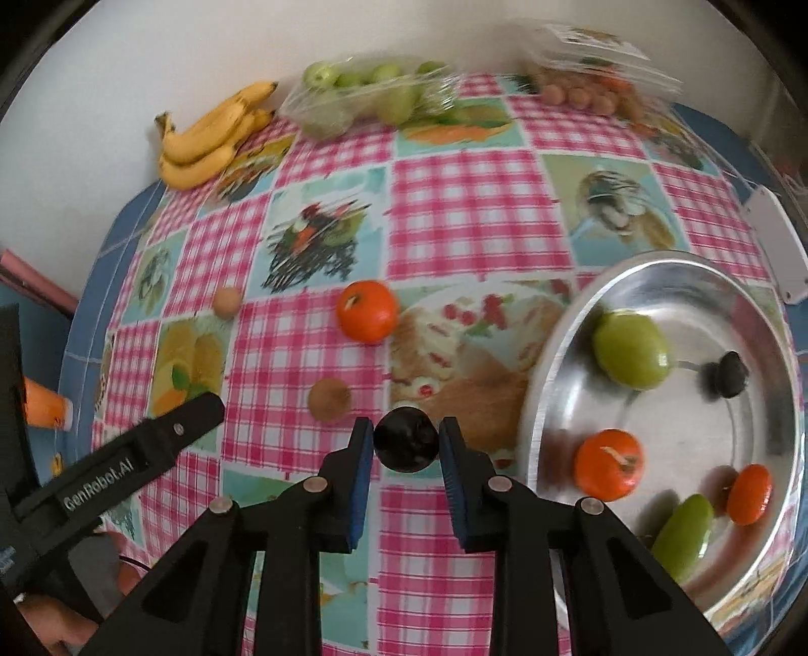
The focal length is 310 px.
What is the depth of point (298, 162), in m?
0.275
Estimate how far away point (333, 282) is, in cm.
21.4
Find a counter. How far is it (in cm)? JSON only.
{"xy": [455, 212], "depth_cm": 21.0}
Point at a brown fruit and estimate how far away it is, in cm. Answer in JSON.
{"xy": [330, 399], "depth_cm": 16.6}
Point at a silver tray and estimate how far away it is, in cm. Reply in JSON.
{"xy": [536, 399], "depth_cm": 12.9}
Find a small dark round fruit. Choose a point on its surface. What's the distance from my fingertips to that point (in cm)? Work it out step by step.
Where the fingertips would meet: at (405, 432), depth ≈ 12.9 cm
Small dark round fruit: at (405, 447), depth ≈ 11.4 cm
Forward = object depth − fingertip depth = 11.4 − 12.9 = -1.5 cm
Right of the fingertips ≈ 0.0 cm
Down from the fingertips ≈ 0.2 cm
Straight-line distance = √(forward² + right² + down²) = √((-1.5)² + 0.0² + 0.2²) = 1.5 cm
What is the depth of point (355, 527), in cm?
6.8
